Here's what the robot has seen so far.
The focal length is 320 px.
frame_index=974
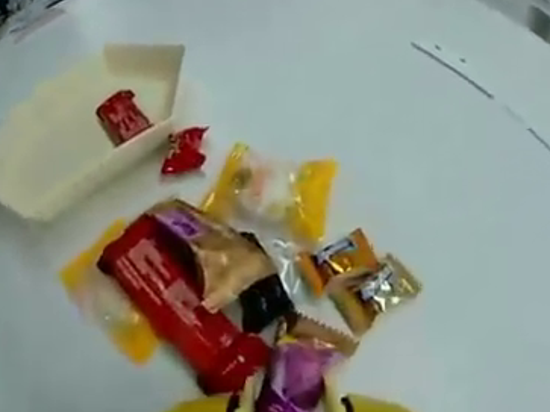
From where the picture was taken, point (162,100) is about 25 centimeters away.
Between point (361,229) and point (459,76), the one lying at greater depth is point (459,76).
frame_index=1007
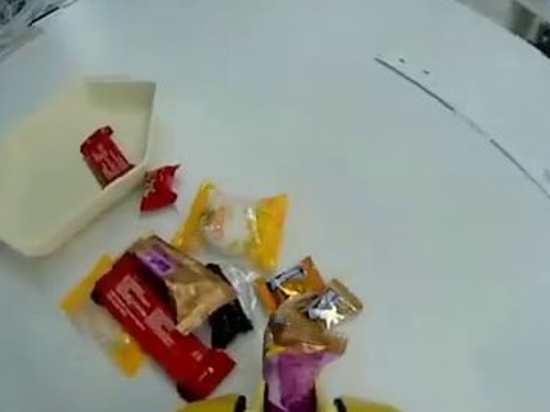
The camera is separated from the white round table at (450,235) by 22 centimeters.
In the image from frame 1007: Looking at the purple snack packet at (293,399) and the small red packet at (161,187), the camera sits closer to the purple snack packet.
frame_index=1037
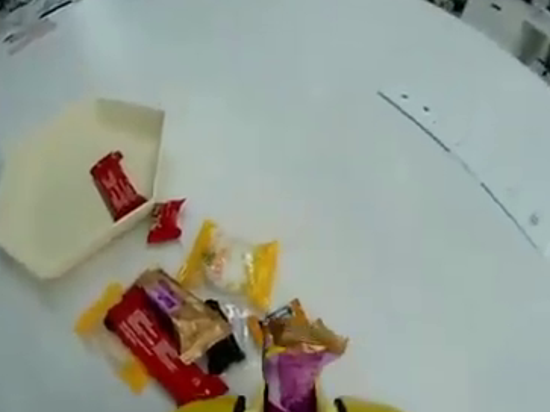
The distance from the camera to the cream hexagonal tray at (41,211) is 27 centimeters.
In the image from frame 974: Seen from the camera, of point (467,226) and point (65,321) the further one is point (467,226).
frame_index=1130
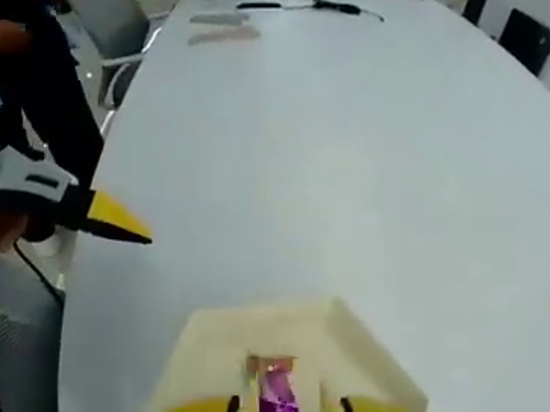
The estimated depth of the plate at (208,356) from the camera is 22 centimeters.
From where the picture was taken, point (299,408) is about 21 centimeters away.
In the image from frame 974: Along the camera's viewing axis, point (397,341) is 14 centimeters out.
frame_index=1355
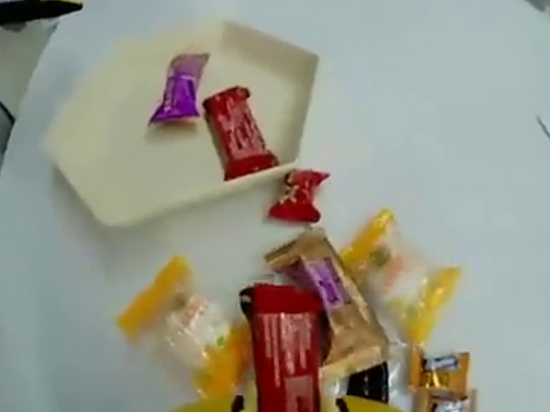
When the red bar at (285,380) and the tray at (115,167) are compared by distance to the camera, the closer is the red bar.
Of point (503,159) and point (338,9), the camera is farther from point (338,9).
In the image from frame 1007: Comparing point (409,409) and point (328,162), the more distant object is point (328,162).
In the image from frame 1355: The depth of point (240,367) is 14 centimeters.
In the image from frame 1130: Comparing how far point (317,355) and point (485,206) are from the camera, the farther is point (485,206).
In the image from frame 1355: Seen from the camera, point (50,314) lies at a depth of 17 centimeters.
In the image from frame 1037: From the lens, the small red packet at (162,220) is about 25 centimeters away.
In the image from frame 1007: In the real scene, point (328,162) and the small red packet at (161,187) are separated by 13 centimeters, point to point.
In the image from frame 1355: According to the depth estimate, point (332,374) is 13 centimeters from the camera.
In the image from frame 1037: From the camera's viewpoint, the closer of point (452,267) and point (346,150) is point (452,267).
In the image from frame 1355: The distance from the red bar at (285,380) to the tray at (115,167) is 19 centimeters.
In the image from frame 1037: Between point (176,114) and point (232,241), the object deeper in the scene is point (176,114).
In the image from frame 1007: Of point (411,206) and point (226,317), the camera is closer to point (226,317).
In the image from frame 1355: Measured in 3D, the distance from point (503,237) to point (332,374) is 17 centimeters.
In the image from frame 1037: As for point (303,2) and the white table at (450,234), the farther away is point (303,2).
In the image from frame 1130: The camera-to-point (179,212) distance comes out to 32 centimeters.
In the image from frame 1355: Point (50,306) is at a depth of 17 centimeters.
